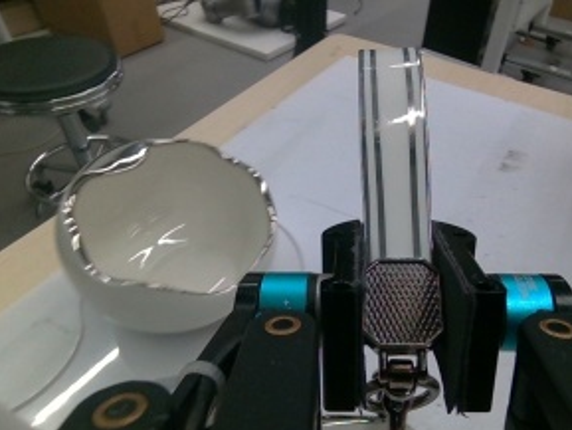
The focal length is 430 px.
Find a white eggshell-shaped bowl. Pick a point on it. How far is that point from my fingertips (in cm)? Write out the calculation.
Where the fingertips would meet: pixel (389, 266), depth ≈ 11.4 cm
White eggshell-shaped bowl: pixel (167, 215), depth ≈ 31.3 cm
Ahead = object depth - fingertip depth = 31.3 - 11.4 = 19.9 cm
Right of the fingertips ≈ -14.5 cm
Down from the fingertips ≈ -2.4 cm
Total distance = √(ahead² + right² + down²) = √(19.9² + (-14.5)² + (-2.4)²) = 24.7 cm
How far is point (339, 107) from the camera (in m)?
0.55
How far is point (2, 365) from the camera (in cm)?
28.0
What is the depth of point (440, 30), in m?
2.08
